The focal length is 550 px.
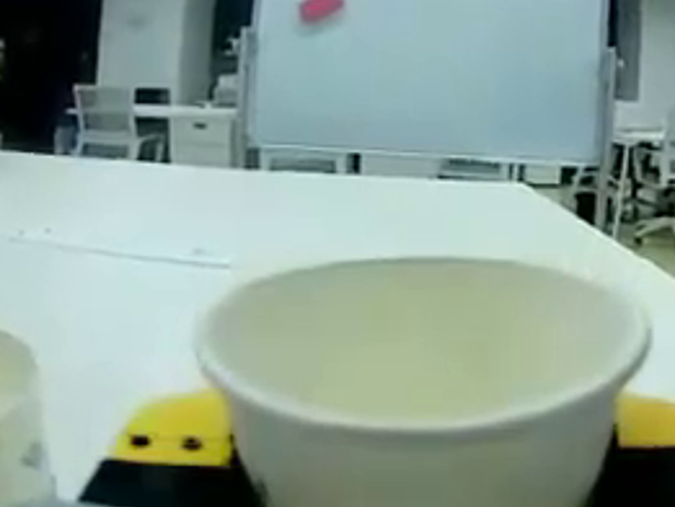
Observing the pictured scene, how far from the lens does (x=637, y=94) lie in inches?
200.17

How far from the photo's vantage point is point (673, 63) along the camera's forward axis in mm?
4945

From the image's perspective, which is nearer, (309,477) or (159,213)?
(309,477)

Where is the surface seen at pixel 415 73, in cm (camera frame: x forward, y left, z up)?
(124.4, -18.2, 42.9)

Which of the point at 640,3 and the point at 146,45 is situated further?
the point at 146,45

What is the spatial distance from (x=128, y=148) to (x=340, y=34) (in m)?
2.48

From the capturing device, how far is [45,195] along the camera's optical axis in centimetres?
78.3

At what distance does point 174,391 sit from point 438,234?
1.492 feet

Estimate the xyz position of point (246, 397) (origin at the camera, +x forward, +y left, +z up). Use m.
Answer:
(0.070, 0.012, -0.019)

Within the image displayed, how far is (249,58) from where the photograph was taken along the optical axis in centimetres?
129.1

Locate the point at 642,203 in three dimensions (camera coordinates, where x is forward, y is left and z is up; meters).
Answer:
(3.880, -2.430, 0.327)

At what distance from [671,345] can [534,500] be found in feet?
1.17

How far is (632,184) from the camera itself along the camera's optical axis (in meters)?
3.75

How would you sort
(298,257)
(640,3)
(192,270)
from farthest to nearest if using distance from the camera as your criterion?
(640,3)
(298,257)
(192,270)

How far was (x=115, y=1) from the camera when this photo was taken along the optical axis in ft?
17.78

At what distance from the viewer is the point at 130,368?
1.078ft

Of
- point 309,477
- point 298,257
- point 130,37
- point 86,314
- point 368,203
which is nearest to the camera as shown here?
point 309,477

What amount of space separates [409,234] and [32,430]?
1.891 ft

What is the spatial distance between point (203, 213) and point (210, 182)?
0.812ft

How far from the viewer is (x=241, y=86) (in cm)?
132.0

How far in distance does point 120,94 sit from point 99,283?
124.70 inches

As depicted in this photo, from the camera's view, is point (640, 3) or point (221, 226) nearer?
point (221, 226)

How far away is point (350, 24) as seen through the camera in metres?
1.23
